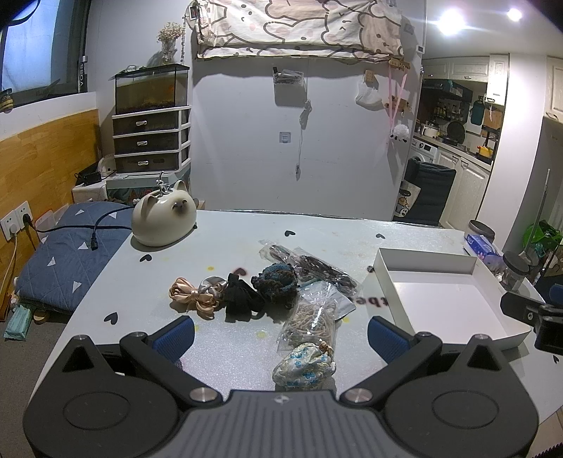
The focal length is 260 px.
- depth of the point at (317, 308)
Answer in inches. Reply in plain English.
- In camera coordinates, the point at (317, 308) has a depth of 15.7 inches.
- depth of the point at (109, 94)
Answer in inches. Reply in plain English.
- In camera coordinates, the point at (109, 94) has a depth of 38.0 inches.
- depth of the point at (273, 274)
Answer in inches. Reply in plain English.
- In camera coordinates, the point at (273, 274) has a depth of 17.0 inches.
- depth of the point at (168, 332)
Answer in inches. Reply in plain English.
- In camera coordinates, the point at (168, 332) has a depth of 4.3 inches.
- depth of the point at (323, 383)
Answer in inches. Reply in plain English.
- In camera coordinates, the point at (323, 383) has a depth of 13.0 inches.
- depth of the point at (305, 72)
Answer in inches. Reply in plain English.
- In camera coordinates, the point at (305, 72) has a depth of 39.3 inches.
